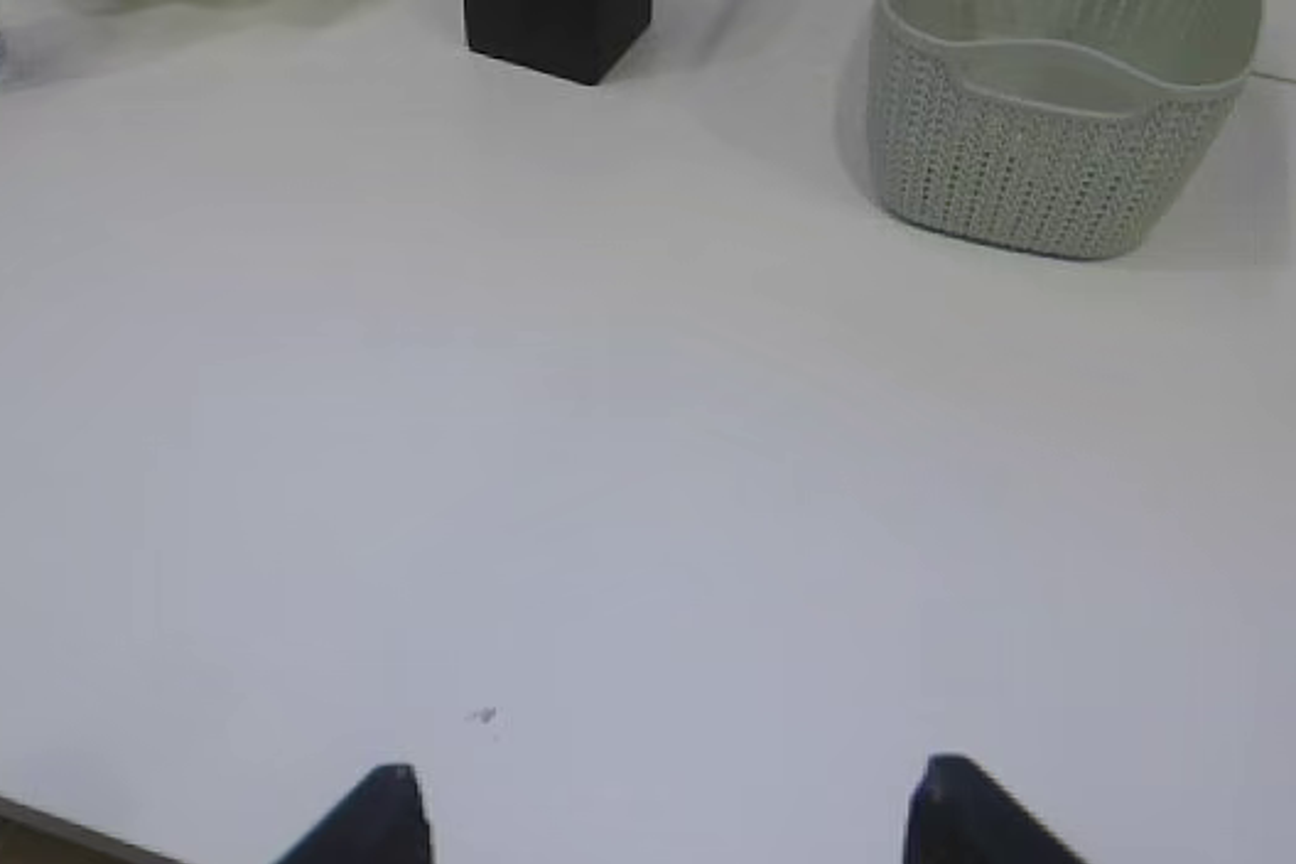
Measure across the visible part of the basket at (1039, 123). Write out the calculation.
Real size ~ 13.6 cm
Edges: (870, 130), (1218, 130)
Apparent size = 1218 - 870 = 348 px
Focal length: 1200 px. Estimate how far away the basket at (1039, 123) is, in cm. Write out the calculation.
Distance from the camera = focal length * real size / apparent size = 1200 * 13.6 / 348 = 46.9 cm
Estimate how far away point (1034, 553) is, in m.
0.423
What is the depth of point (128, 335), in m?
0.467
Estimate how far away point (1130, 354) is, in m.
0.492
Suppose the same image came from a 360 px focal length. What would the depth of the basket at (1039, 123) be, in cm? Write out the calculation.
Distance from the camera = focal length * real size / apparent size = 360 * 13.6 / 348 = 14.1 cm
